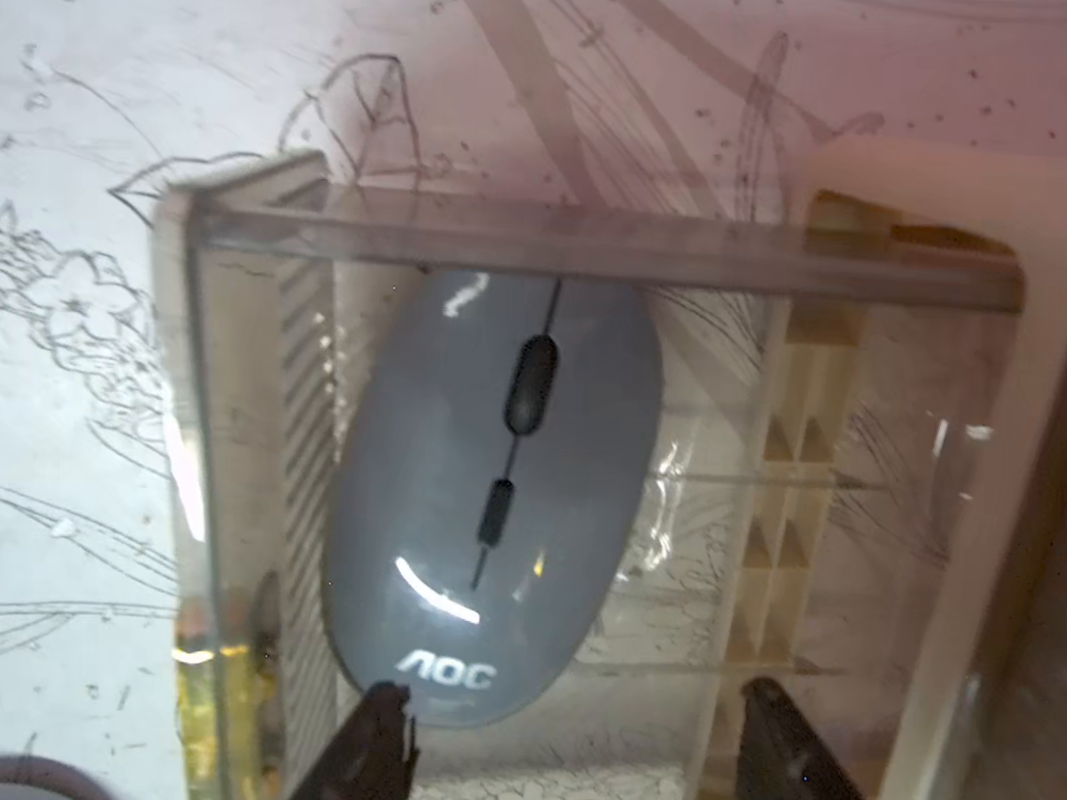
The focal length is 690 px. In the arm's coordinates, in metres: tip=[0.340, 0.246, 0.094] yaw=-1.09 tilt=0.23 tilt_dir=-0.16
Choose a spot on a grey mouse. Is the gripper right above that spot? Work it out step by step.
Grey mouse: pixel (503, 430)
Going straight down, the gripper lands at: (545, 534)
Error right in the image ≈ -0.008 m
Error up in the image ≈ 0.021 m
Image right, in the arm's axes = (cos(yaw), sin(yaw)) = (cos(-1.09), sin(-1.09)) = (0.462, -0.887)
Image up, in the arm's axes = (-sin(yaw), cos(yaw)) = (0.887, 0.462)
Move = error right × image right + error up × image up = -0.008 × (0.462, -0.887) + 0.021 × (0.887, 0.462) = (0.015, 0.017) m
New position = tip + move = (0.340, 0.246) + (0.015, 0.017) = (0.355, 0.263) m
Distance to move = √(0.015² + 0.017²) = 0.023 m
Lined up (within 0.02 m)? 0.023 ≥ 0.02, so no
